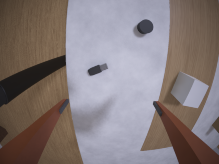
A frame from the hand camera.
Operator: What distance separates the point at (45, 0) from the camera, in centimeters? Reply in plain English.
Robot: I'd say 66.3 cm.
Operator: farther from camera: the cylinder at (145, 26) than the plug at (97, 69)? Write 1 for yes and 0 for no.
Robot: 0
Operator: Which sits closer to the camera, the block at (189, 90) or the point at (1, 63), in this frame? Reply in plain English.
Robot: The block at (189, 90) is closer to the camera.
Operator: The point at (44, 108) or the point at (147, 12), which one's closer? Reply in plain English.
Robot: The point at (147, 12) is nearer the lens.
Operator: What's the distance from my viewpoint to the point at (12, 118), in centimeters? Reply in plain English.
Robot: Estimated at 125.0 cm.
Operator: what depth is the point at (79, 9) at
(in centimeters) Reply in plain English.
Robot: 17.4 cm from the camera.
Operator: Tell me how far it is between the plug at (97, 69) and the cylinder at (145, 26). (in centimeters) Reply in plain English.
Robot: My estimate is 12.2 cm.
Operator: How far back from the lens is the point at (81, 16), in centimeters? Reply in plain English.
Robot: 18.0 cm, roughly.
